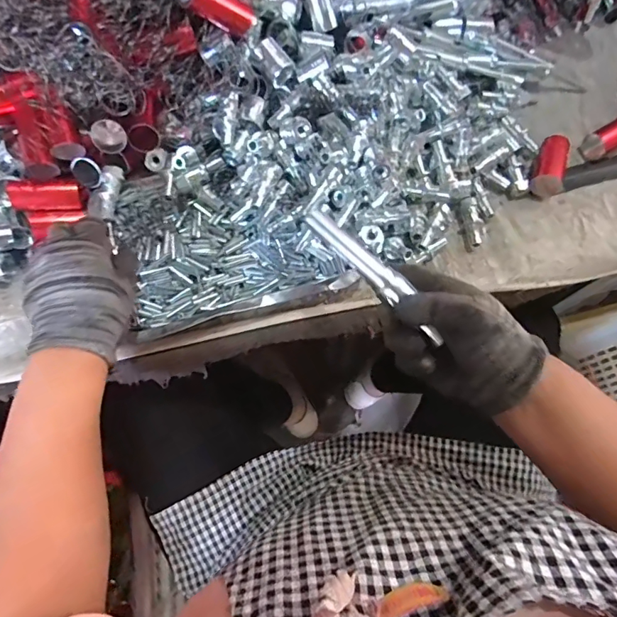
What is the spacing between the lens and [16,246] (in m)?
0.47

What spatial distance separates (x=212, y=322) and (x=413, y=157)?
26.0 centimetres

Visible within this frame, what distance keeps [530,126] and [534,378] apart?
0.37m

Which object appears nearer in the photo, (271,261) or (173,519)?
(271,261)

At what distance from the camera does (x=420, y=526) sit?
0.28m

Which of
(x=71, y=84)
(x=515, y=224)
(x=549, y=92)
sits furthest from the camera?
(x=549, y=92)

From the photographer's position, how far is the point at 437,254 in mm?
477

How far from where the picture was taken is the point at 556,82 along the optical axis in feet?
1.80

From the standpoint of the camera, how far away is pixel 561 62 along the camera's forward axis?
57.8 centimetres

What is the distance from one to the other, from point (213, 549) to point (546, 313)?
20.30 inches

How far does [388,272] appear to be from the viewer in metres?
0.34

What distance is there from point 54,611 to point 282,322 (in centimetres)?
28.8

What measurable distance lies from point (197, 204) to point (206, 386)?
10.30 inches

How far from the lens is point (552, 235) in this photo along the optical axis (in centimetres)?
48.2

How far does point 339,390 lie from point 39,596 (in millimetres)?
750

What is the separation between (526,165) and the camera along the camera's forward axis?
1.686ft

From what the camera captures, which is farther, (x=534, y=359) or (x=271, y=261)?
(x=271, y=261)

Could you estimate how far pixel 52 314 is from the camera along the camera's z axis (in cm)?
34.1

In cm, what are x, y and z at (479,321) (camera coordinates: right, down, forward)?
(11.4, 0.9, 29.6)

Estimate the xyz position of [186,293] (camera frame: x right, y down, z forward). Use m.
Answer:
(-0.122, -0.014, 0.448)

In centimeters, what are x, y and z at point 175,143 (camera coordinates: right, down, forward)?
(-13.5, -16.7, 46.5)

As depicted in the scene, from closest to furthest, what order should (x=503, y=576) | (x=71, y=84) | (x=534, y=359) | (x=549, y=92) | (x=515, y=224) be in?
(x=503, y=576) < (x=534, y=359) < (x=71, y=84) < (x=515, y=224) < (x=549, y=92)

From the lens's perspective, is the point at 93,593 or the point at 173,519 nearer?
the point at 93,593
